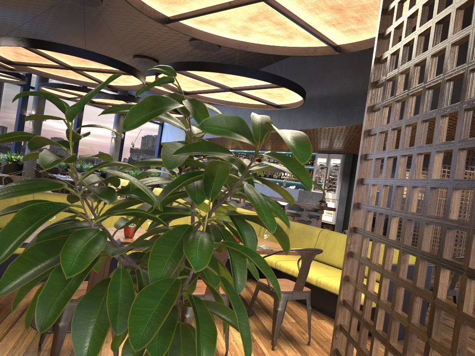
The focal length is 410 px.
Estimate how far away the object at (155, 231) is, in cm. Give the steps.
Endpoints: (145, 233), (165, 228)
Real size ≈ 21.7 cm
Size in the image = √((165 − 145)² + (233 − 228)²) = 21 px
Distance from the camera = focal length × real size / size in the image = 410 × 21.7 / 21 = 423.7 cm
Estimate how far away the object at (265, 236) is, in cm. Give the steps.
Endpoints: (266, 228), (261, 246)
Real size ≈ 20.1 cm
Size in the image = √((266 − 261)² + (246 − 228)²) = 19 px
Distance from the camera = focal length × real size / size in the image = 410 × 20.1 / 19 = 433.7 cm
